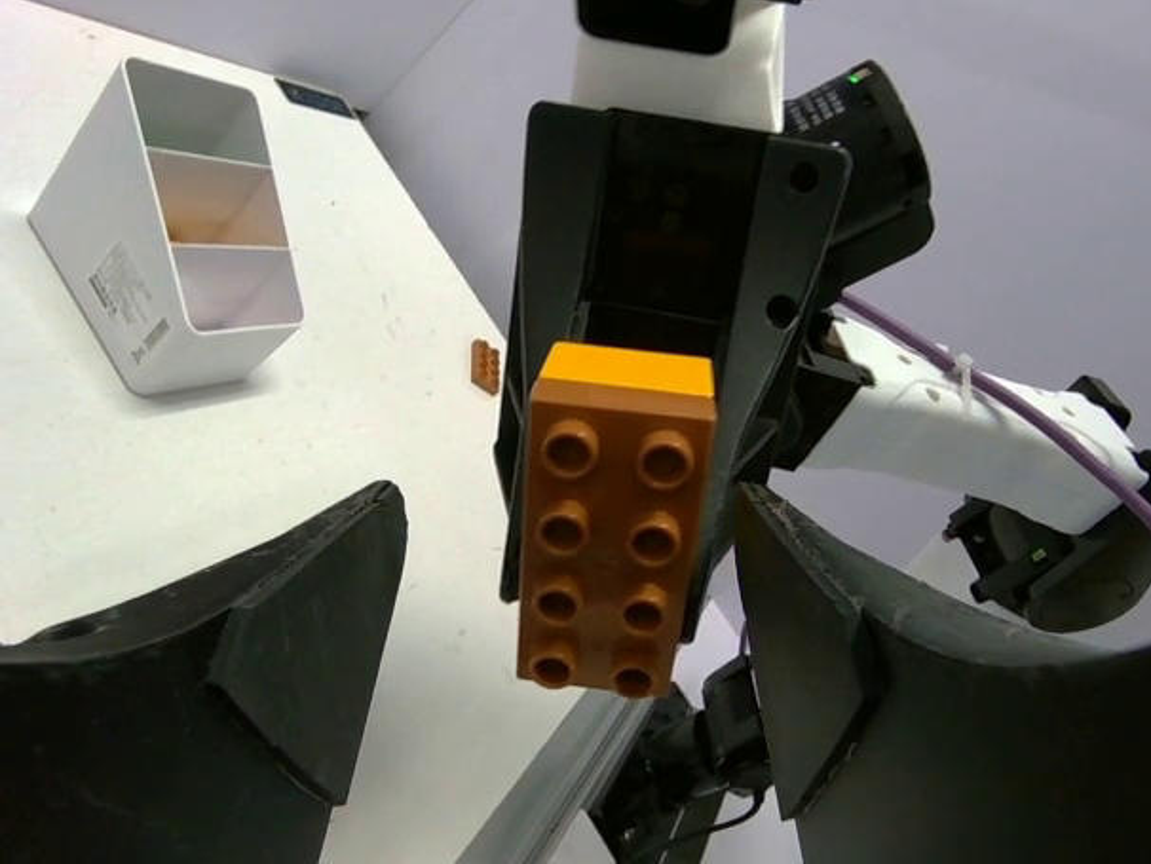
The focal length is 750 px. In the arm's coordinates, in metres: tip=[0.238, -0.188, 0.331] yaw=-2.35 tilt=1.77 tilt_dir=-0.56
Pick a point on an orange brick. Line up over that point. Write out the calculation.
Orange brick: at (618, 430)
Where the gripper would land: (566, 499)
Error right in the image ≈ -0.012 m (measured parallel to the ground, though from here the point appears right of the landing spot)
Error up in the image ≈ -0.011 m (measured parallel to the ground, though from here the point appears above the landing spot)
Image right, in the arm's axes = (cos(yaw), sin(yaw)) = (cos(-2.35), sin(-2.35)) = (-0.703, -0.711)
Image up, in the arm's axes = (-sin(yaw), cos(yaw)) = (0.711, -0.703)
Move = error right × image right + error up × image up = -0.012 × (-0.703, -0.711) + (-0.011) × (0.711, -0.703) = (0.001, 0.016) m
New position = tip + move = (0.238, -0.188) + (0.001, 0.016) = (0.239, -0.172) m
Length of the move = √(0.001² + 0.016²) = 0.016 m
Lined up already (within 0.02 m)? 0.016 < 0.02, so yes
